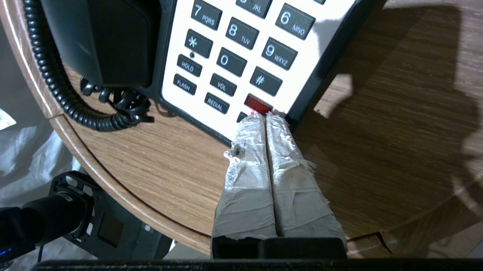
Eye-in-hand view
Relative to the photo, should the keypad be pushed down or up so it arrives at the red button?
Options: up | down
down
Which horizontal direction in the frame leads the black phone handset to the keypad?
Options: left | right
right
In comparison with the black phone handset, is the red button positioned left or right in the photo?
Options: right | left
right
